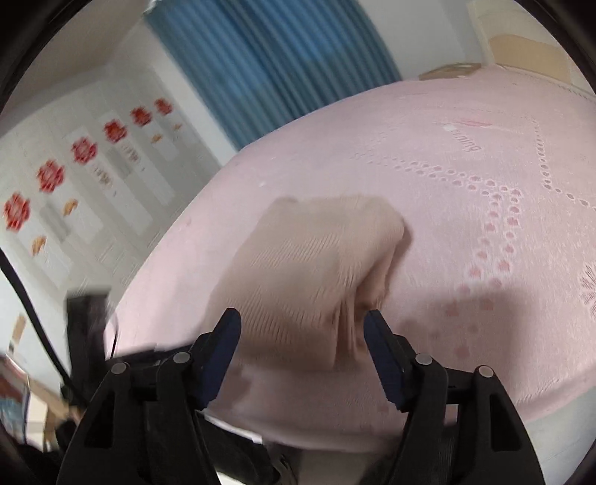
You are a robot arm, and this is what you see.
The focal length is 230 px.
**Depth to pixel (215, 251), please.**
around 19.2 in

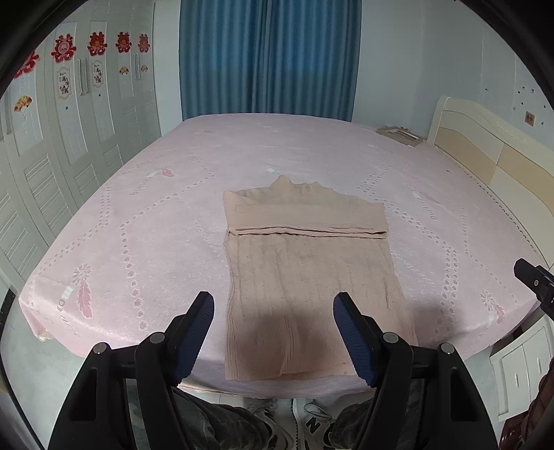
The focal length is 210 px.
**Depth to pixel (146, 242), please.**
around 17.2 in

